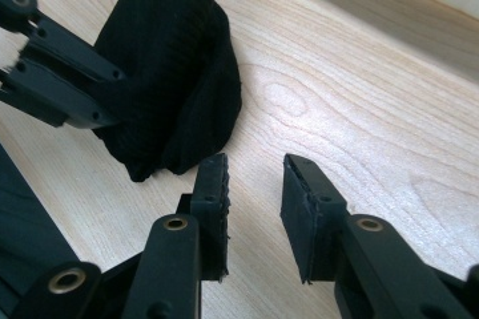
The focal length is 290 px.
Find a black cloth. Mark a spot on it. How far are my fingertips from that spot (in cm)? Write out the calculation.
Where the fingertips would meet: pixel (252, 176), depth: about 11.2 cm
Black cloth: pixel (174, 103), depth: about 12.3 cm
Forward = object depth - fingertip depth = 12.3 - 11.2 = 1.1 cm
Right of the fingertips: about -3.2 cm
Down from the fingertips: about -3.0 cm
Straight-line distance = sqrt(forward^2 + right^2 + down^2) = sqrt(1.1^2 + (-3.2)^2 + (-3.0)^2) = 4.5 cm
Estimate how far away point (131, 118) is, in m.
0.12
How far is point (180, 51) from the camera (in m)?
0.12
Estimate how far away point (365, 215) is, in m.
0.07
